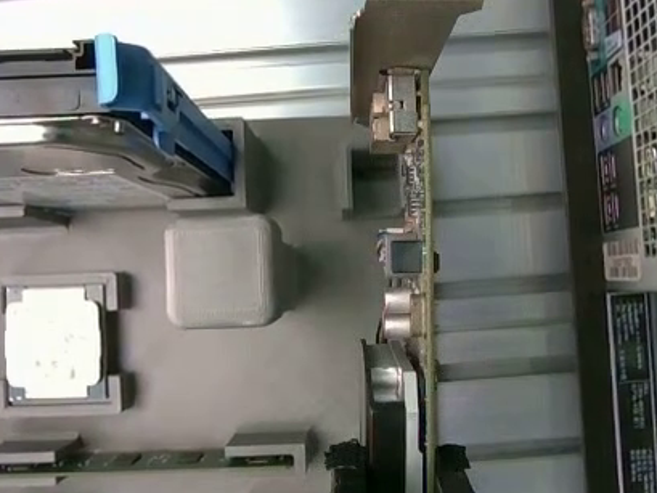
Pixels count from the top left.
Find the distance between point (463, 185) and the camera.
305 millimeters.

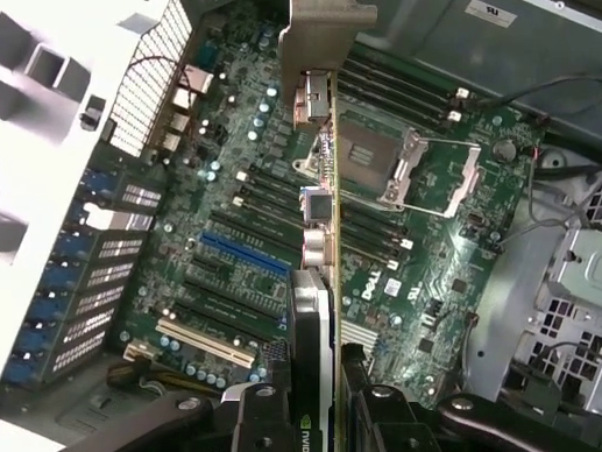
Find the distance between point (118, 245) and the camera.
326 millimeters.

